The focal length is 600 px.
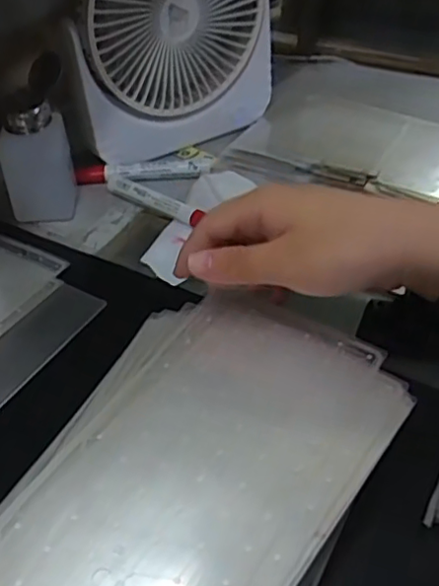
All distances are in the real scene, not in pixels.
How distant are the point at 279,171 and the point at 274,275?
250mm

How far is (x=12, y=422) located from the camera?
0.448m

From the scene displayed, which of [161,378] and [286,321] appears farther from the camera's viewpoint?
[286,321]

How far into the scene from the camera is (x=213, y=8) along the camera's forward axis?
549mm

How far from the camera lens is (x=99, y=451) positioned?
304mm

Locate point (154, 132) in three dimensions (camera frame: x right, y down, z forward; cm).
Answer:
(-6.5, -15.3, 58.3)

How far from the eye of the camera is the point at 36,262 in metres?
0.479

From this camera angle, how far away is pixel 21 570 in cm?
25.7

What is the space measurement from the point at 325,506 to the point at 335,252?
0.132m

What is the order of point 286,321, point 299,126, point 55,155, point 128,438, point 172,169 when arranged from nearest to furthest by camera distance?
point 128,438 < point 286,321 < point 55,155 < point 172,169 < point 299,126

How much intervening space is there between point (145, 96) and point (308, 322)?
321 millimetres

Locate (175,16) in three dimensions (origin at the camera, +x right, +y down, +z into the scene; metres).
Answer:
(-0.041, -0.237, 0.530)

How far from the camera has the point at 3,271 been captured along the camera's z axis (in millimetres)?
468

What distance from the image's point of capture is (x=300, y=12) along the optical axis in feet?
2.687

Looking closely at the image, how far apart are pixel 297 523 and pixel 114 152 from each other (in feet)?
1.306

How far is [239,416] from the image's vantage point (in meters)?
0.326

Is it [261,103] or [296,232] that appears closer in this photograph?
[296,232]

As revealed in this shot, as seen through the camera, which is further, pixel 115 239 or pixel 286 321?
pixel 115 239

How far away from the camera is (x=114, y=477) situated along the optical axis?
29.3 centimetres

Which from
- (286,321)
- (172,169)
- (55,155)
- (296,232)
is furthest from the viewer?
(172,169)

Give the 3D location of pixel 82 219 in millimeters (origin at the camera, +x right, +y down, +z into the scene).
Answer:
(-125, -66, 536)

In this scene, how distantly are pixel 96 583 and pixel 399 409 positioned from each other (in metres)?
0.182

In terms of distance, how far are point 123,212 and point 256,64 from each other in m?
0.202
